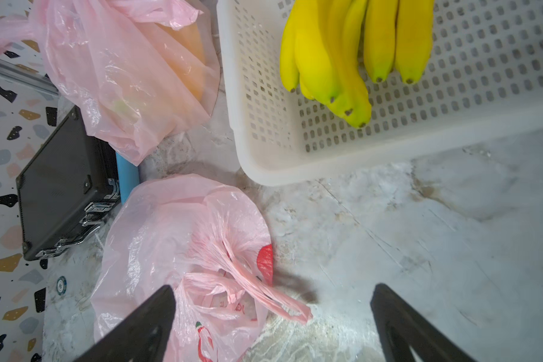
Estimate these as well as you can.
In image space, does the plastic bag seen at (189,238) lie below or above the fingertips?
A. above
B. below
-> A. above
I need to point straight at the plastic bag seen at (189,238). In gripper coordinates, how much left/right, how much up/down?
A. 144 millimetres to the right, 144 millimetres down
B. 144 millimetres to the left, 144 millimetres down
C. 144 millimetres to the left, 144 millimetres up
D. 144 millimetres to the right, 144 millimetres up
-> B. 144 millimetres to the left, 144 millimetres down
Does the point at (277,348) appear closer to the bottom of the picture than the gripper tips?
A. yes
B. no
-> A. yes
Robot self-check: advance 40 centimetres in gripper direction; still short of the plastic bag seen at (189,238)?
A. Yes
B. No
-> B. No
